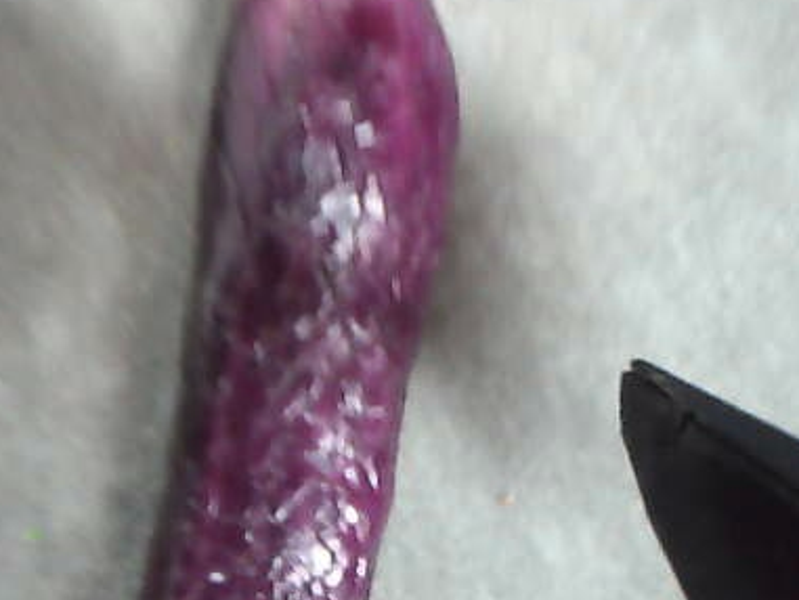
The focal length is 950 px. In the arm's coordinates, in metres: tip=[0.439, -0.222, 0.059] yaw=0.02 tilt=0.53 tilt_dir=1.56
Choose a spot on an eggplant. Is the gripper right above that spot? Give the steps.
Eggplant: at (319, 374)
Going straight down, the gripper lands at: (301, 394)
Offset right in the picture ≈ 0.003 m
Offset up in the picture ≈ 0.003 m
Picture right, in the arm's axes = (cos(yaw), sin(yaw)) = (cos(0.02), sin(0.02)) = (1.000, 0.020)
Picture up, in the arm's axes = (-sin(yaw), cos(yaw)) = (-0.020, 1.000)
Move = offset right × picture right + offset up × picture up = 0.003 × (1.000, 0.020) + 0.003 × (-0.020, 1.000) = (0.003, 0.003) m
Goal = tip + move = (0.439, -0.222) + (0.003, 0.003) = (0.442, -0.219) m
Distance to move = √(0.003² + 0.003²) = 0.004 m
Lined up (within 0.02 m)? 0.004 < 0.02, so yes
